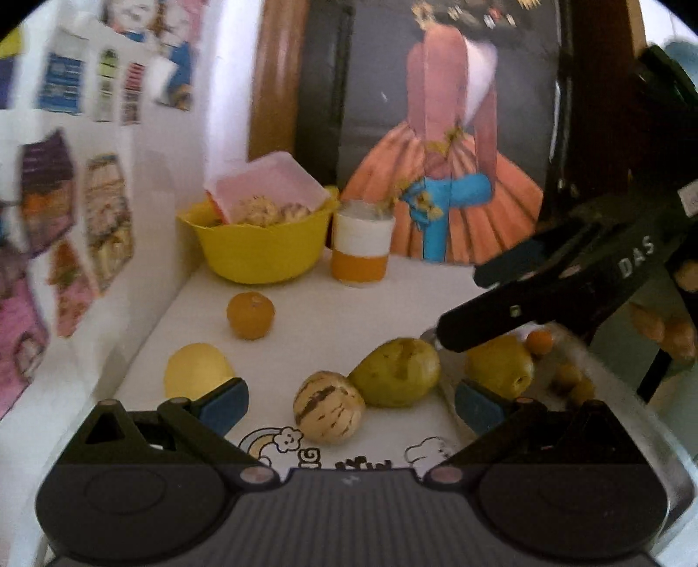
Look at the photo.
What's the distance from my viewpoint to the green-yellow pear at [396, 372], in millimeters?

around 221 millimeters

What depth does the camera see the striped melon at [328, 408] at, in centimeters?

around 18.6 centimeters

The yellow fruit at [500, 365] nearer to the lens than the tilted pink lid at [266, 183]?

yes

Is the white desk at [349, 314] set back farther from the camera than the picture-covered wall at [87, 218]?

yes

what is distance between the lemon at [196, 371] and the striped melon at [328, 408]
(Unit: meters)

around 0.086 meters

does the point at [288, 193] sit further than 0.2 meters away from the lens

yes

